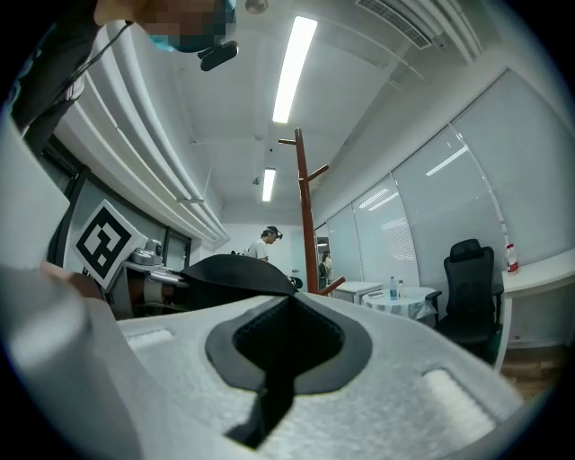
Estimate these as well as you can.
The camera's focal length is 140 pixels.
The rack located at <307, 216>: less than 0.3m from camera? Answer yes or no. no
